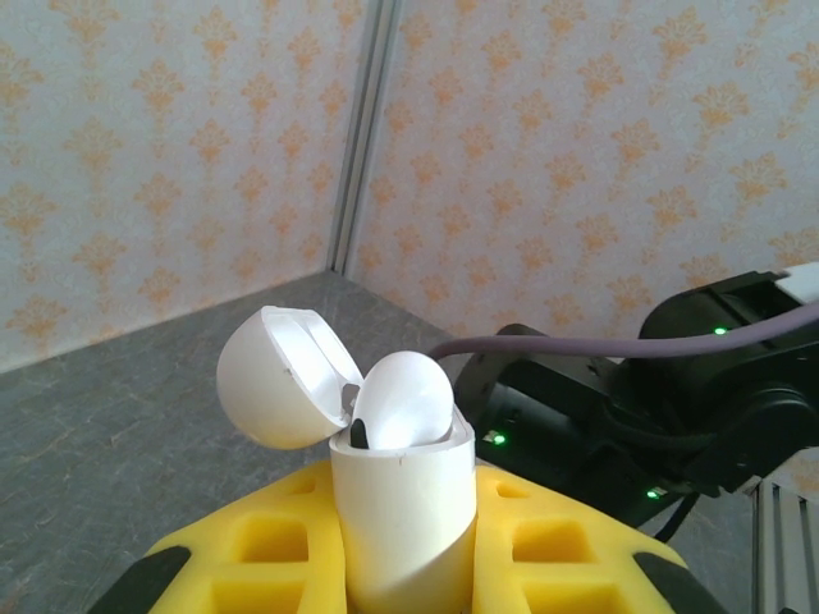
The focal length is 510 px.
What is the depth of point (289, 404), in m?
0.07
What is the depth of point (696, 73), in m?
0.57
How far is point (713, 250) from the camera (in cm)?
61.3
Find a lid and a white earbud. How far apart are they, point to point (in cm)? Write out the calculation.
Lid: at (286, 367), depth ≈ 6.5 cm
White earbud: at (405, 403), depth ≈ 7.1 cm
Difference across the image ≈ 1.6 cm
Depth difference = 7.1 − 6.5 = 0.6 cm
Total distance = √(difference across the image² + depth difference²) = √(1.6² + 0.6²) = 1.7 cm
